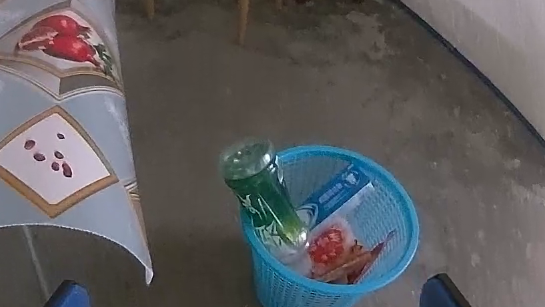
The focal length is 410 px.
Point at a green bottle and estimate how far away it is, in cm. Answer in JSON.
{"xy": [250, 170], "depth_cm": 46.8}
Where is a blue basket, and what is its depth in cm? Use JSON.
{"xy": [295, 299], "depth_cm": 54.3}
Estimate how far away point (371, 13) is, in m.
1.512
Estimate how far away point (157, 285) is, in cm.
67.5
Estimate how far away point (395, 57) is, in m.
1.294
